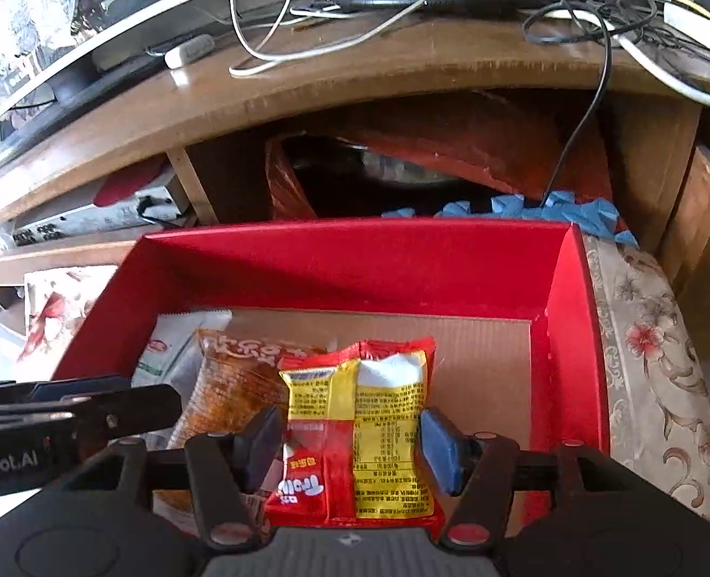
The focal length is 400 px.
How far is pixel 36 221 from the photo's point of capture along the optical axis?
0.383 meters

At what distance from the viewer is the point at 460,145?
0.309 m

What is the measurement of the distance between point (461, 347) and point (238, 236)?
0.150 m

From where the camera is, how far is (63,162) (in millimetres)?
274

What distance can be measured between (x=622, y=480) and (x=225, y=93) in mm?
291

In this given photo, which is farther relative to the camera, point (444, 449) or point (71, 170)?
point (71, 170)

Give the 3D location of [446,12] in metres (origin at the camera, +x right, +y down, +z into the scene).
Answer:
(0.078, -0.239, 0.281)

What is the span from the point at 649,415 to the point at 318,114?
33.3 centimetres

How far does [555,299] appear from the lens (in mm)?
203

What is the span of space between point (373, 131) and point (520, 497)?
28.8 cm

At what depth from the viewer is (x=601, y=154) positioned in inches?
13.86

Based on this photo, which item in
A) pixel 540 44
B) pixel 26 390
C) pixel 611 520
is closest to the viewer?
pixel 611 520

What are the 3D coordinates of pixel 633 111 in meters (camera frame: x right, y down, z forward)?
(0.278, -0.185, 0.305)

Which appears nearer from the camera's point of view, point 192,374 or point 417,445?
point 417,445

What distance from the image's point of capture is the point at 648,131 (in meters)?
0.289

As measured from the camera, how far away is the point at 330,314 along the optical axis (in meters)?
0.263

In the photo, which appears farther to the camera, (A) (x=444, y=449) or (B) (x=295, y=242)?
(B) (x=295, y=242)

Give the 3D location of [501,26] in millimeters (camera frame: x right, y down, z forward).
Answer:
(111, -201, 244)

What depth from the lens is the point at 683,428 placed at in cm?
15.9

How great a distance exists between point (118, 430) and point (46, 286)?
14.99 inches

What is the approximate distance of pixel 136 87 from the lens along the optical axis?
38.8 centimetres

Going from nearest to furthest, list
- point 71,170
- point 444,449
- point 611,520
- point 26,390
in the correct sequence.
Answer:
point 611,520
point 444,449
point 26,390
point 71,170

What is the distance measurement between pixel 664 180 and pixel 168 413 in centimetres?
41.9
